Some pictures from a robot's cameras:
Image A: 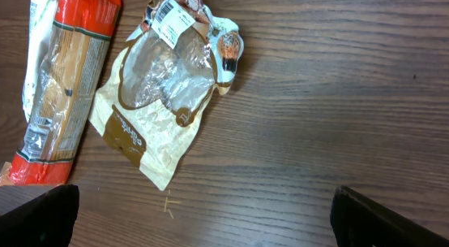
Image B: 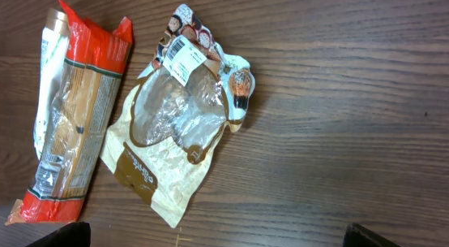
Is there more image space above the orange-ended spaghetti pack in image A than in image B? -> No
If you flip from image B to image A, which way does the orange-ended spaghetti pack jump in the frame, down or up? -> Up
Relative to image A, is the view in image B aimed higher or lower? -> Higher
